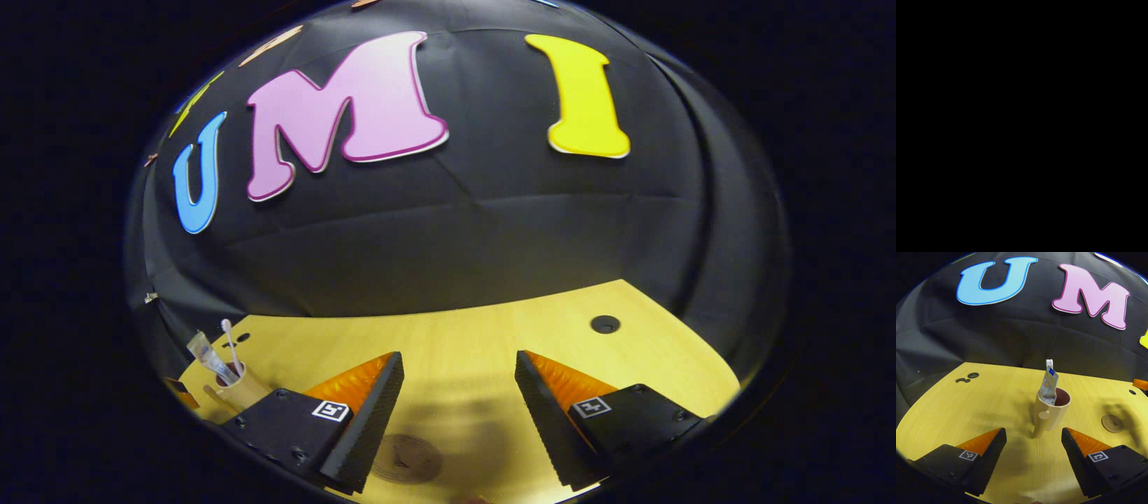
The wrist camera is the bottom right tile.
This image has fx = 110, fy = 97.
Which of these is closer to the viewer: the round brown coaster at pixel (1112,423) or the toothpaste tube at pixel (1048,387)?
the toothpaste tube
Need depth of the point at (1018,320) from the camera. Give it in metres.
0.375 m
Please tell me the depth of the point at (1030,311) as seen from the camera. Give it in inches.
13.5 in
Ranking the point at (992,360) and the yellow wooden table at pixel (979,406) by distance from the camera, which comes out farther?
the point at (992,360)
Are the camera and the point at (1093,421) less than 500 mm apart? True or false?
true
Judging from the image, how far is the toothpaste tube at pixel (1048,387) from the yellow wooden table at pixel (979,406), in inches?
8.5 in
